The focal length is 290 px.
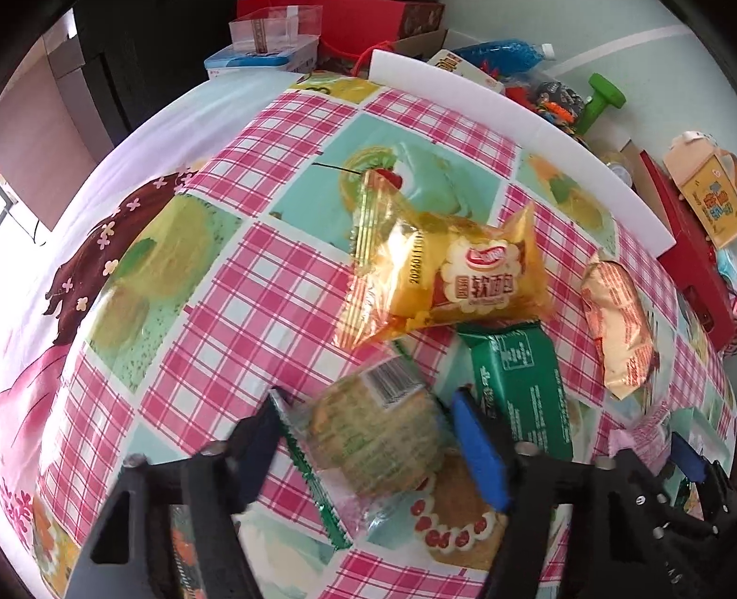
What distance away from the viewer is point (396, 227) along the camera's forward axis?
0.364 feet

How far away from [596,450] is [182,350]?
0.820 ft

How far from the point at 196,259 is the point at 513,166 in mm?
228

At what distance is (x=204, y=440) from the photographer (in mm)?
105

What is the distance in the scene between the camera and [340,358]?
128 millimetres

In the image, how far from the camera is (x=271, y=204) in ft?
0.504

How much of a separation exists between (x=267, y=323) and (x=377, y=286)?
56 mm

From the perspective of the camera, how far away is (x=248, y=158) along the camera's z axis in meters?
0.164

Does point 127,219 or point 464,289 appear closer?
point 464,289

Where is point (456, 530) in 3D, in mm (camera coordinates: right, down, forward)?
(43, 110, 102)

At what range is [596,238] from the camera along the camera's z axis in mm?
181

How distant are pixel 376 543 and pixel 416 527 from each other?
20 mm

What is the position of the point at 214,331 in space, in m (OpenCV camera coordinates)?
(-0.074, 0.015, 0.125)

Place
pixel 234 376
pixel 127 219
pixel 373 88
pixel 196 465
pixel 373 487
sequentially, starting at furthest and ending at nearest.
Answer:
pixel 373 88 > pixel 127 219 > pixel 234 376 > pixel 373 487 > pixel 196 465

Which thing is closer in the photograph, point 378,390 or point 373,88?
point 378,390

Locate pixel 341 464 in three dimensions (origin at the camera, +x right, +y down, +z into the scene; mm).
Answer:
(-9, 57, 90)

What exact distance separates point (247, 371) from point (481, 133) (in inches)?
9.46

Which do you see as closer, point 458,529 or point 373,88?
point 458,529

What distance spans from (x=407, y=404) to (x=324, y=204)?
11.5 cm

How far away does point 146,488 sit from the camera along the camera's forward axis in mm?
47

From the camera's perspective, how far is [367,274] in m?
0.119

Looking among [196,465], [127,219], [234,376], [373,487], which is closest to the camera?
[196,465]

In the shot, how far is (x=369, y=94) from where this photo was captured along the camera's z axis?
7.81 inches
